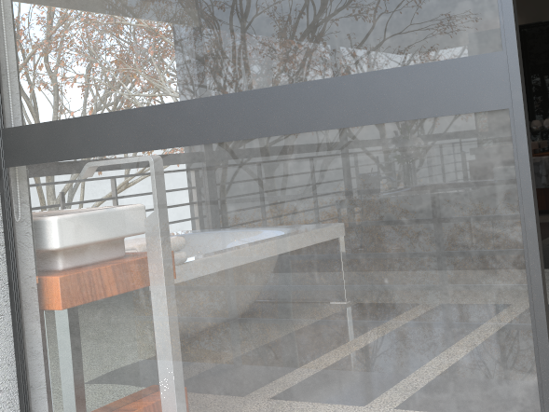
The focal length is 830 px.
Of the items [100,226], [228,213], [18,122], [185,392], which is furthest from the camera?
[18,122]

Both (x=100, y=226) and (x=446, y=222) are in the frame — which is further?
(x=100, y=226)

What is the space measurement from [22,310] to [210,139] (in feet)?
4.46

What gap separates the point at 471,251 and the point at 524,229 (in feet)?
1.12

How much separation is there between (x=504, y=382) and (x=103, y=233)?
4.52 feet

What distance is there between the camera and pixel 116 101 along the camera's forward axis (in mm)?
12654

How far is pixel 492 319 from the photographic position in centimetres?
219

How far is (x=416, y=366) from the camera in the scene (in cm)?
232

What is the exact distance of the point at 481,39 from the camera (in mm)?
2913

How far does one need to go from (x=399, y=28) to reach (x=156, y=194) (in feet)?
3.43

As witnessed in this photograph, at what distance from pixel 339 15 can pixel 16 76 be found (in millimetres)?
1424

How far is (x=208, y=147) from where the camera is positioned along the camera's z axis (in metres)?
2.07

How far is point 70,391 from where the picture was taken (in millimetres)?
2615

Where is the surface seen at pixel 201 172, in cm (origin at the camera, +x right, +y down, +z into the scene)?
(-42, -19, 475)

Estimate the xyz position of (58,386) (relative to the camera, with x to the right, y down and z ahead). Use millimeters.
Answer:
(-654, 543, 2564)

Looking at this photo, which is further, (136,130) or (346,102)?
(136,130)

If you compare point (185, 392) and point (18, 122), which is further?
point (18, 122)

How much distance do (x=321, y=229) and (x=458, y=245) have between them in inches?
17.1

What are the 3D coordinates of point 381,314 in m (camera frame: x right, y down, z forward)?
(0.20, 0.20, 1.53)

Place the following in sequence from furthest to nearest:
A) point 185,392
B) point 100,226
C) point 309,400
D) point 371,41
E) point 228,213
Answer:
point 100,226
point 185,392
point 371,41
point 309,400
point 228,213

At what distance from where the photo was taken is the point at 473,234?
5.94 ft

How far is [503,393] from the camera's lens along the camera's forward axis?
2673mm

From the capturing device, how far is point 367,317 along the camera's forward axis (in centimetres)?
138
